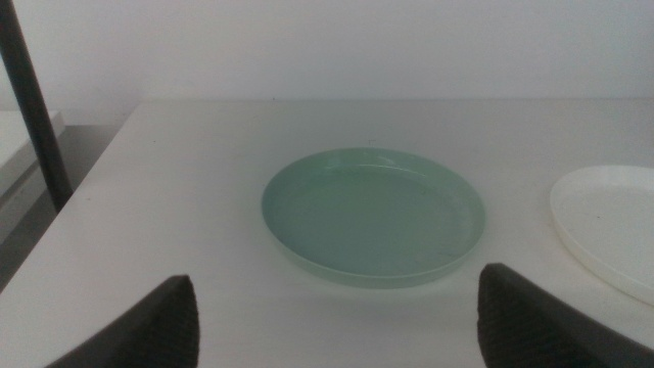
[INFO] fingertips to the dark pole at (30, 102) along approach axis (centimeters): 26.9
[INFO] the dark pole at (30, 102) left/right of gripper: left
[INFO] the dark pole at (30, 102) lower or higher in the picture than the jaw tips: higher
